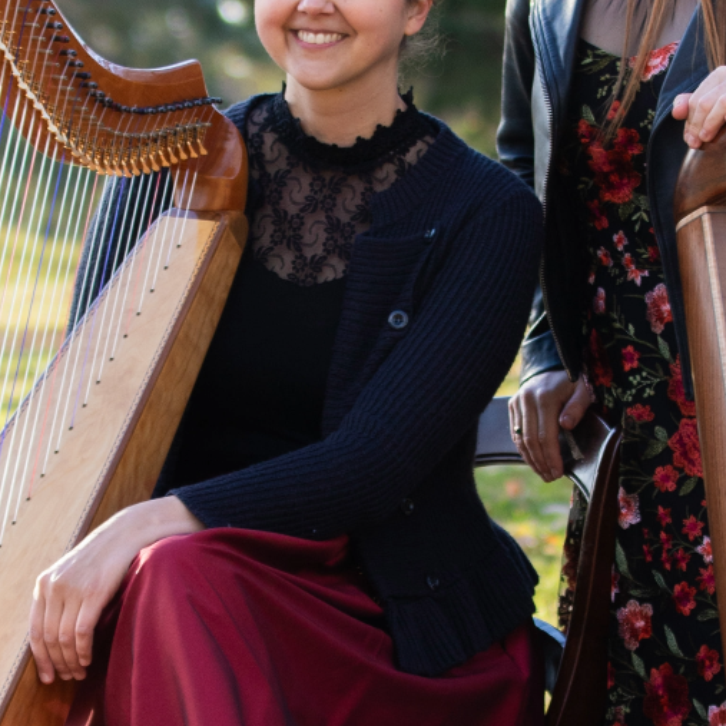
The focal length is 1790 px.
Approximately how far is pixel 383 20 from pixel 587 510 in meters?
0.73

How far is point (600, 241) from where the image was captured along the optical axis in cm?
257

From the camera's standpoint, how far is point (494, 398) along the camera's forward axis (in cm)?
276

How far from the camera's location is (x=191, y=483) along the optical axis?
246cm

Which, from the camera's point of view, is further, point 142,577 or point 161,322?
point 161,322

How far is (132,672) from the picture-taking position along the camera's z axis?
6.57 feet

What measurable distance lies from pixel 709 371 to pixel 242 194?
2.33ft

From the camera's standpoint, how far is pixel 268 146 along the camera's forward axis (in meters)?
2.57

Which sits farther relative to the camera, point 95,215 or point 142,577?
point 95,215

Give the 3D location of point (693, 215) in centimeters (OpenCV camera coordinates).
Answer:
(42, -18, 223)

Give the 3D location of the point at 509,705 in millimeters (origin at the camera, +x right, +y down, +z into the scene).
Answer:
(191, 443, 2359)

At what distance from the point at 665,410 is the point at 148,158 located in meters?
0.80

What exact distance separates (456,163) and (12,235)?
623 mm

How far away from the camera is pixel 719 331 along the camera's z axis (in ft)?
7.16

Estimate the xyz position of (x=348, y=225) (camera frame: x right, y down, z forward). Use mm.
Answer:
(-20, -190, 2484)

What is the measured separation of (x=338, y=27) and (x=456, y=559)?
734mm

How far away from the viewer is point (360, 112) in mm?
2508

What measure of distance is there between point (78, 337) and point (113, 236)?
0.52 ft

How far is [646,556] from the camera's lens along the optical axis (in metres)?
2.56

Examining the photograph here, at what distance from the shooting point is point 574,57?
2.55 m
